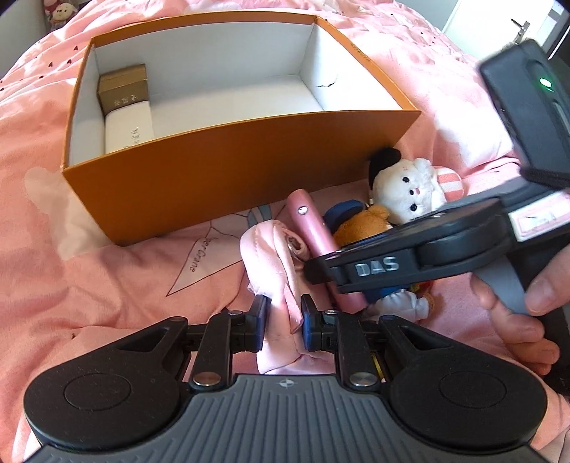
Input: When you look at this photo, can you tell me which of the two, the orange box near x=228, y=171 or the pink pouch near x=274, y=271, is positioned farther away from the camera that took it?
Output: the orange box
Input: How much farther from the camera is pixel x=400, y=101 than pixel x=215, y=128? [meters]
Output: 0.085 m
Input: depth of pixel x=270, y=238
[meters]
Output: 0.173 m
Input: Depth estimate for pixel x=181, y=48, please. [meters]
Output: 0.247 m
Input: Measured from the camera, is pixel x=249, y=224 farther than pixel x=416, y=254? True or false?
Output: true
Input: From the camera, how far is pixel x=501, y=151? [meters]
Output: 0.267 m
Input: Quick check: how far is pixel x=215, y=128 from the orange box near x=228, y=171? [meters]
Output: 0.048 m
